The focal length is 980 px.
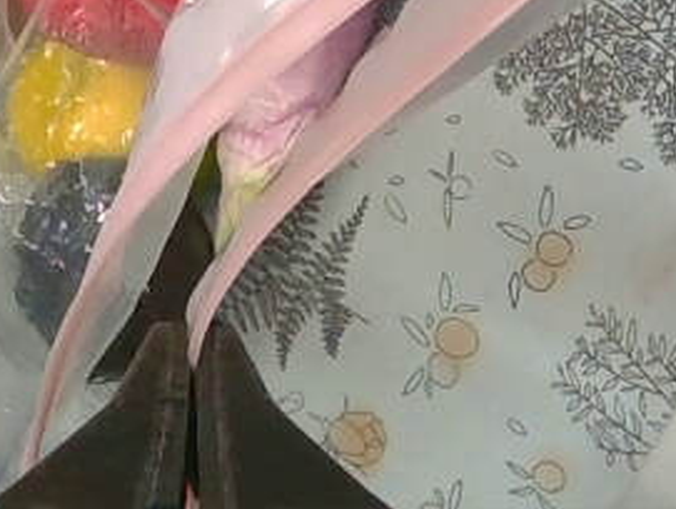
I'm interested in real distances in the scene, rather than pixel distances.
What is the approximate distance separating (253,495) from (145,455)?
0.01m

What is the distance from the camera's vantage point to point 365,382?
0.29 m

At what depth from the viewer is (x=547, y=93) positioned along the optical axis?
266 millimetres

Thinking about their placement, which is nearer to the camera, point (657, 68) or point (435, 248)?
point (657, 68)

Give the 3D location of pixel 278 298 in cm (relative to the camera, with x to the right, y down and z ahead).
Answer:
(-2.0, 1.4, 31.1)

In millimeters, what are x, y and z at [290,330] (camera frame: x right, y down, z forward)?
(-15, 24, 308)

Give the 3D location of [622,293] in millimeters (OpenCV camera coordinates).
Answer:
(69, 9, 254)

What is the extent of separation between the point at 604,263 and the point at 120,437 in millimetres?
184

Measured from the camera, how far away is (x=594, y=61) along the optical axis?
0.851 ft

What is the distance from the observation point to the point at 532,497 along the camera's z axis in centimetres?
26.5

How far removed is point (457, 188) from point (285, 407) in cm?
8.8

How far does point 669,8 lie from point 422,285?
96 mm

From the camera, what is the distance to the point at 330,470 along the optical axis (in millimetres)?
91

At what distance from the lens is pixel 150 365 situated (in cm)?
12.1

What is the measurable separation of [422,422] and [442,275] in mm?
42

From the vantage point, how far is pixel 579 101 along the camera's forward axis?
261 millimetres

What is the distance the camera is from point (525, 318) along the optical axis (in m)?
0.27

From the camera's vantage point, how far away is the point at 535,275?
0.873ft

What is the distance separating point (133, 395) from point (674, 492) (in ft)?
0.31
